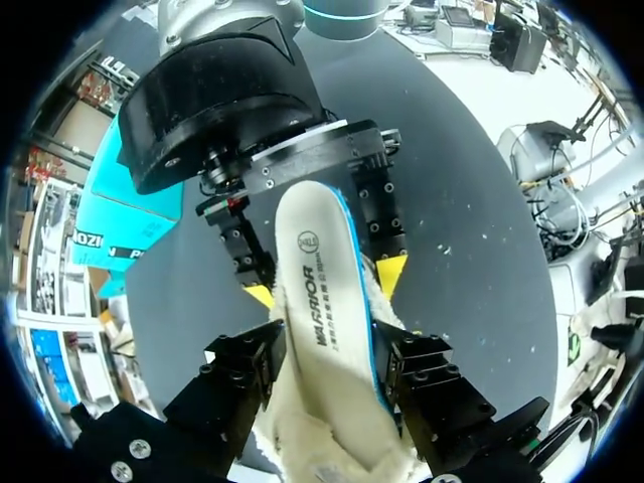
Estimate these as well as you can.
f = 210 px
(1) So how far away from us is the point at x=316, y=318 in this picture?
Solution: The point at x=316, y=318 sits about 11 cm away.
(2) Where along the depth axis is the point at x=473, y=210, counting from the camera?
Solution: About 15 cm.
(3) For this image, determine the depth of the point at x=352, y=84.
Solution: Somewhere near 21 cm.
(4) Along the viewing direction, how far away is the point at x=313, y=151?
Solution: 9 cm, roughly.
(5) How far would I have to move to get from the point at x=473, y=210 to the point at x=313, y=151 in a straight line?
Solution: approx 14 cm
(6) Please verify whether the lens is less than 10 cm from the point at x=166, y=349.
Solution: Nope
